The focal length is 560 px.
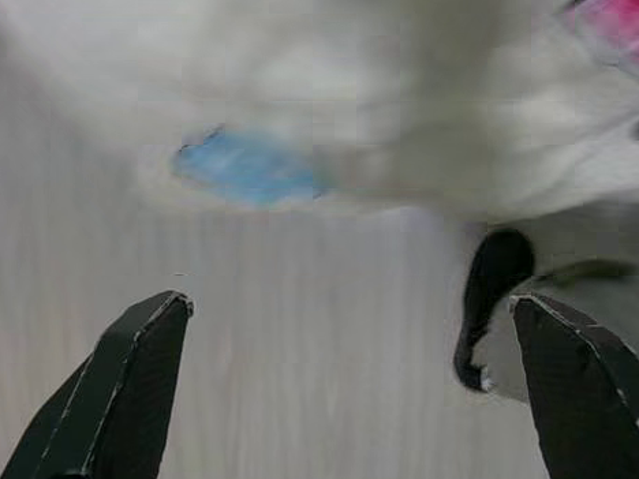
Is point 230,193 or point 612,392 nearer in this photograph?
point 612,392

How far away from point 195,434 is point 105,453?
26.52 inches

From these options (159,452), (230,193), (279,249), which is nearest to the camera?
(159,452)

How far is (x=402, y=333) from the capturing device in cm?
63.7

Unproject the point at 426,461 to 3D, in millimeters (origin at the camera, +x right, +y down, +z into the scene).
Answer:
(127, 264, 656)

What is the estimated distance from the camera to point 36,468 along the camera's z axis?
2.57 inches

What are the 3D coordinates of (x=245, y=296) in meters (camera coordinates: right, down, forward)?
(-0.087, 0.067, 0.655)

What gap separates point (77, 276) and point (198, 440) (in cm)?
25.3

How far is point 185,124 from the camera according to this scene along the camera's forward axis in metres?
0.268

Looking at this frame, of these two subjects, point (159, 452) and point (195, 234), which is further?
point (195, 234)

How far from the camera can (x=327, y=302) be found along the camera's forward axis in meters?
0.641

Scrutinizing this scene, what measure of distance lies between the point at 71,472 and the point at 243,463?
2.229 ft

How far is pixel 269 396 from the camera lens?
2.196 feet

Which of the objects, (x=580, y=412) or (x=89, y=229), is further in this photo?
(x=89, y=229)

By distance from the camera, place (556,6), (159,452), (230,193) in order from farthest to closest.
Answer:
(230,193), (556,6), (159,452)

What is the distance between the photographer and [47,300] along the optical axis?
69.7 cm

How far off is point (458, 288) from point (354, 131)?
0.379m

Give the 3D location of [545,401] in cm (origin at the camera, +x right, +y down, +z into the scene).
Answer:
(3.9, 2.8, 9.5)

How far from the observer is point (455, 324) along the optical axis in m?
0.627

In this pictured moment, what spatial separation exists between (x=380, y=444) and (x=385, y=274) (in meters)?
0.207

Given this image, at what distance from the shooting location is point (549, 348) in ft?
0.308

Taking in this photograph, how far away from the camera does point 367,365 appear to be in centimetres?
64.7
